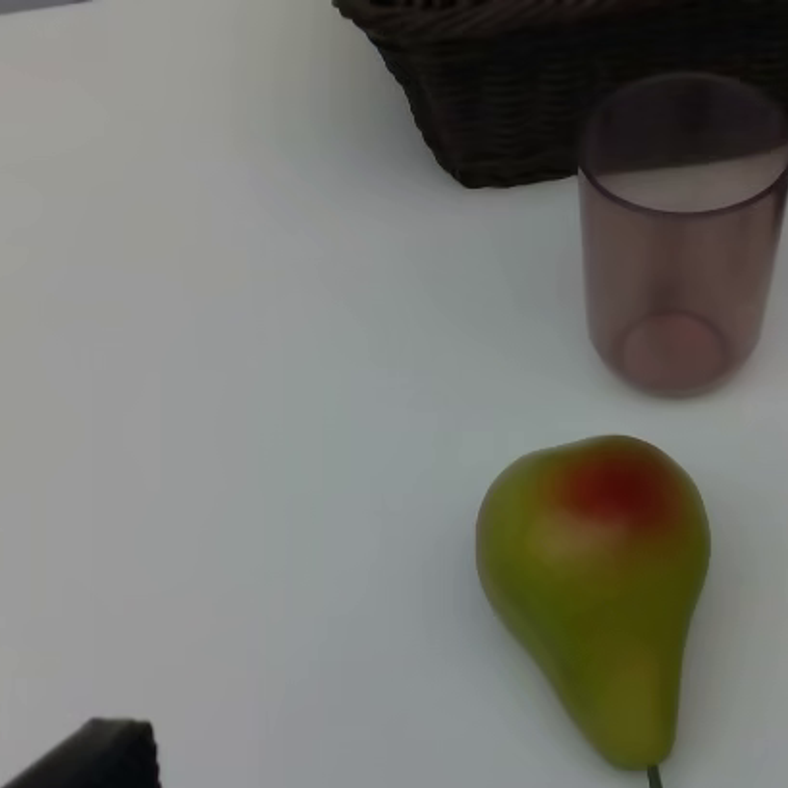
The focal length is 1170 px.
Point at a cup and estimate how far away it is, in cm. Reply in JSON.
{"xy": [686, 230], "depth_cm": 35.3}
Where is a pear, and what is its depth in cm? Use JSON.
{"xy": [598, 578], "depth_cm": 33.3}
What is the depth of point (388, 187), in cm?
51.0
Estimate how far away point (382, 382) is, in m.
0.447
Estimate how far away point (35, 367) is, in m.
0.454
